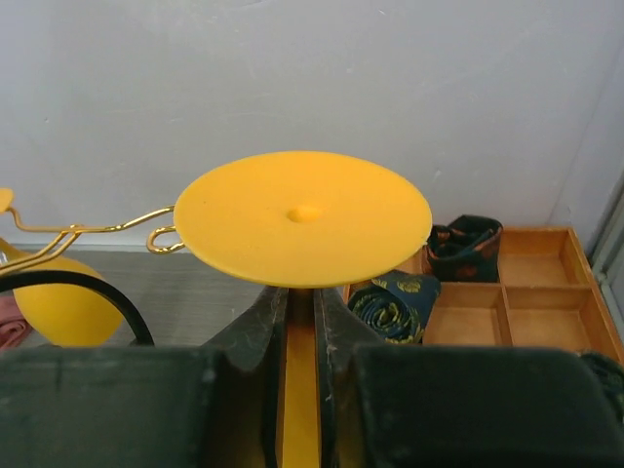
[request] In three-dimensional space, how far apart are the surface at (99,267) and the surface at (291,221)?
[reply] 638 millimeters.
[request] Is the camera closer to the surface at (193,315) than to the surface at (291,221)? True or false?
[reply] False.
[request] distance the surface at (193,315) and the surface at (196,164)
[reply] 207 millimeters.
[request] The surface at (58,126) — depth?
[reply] 519 millimeters.
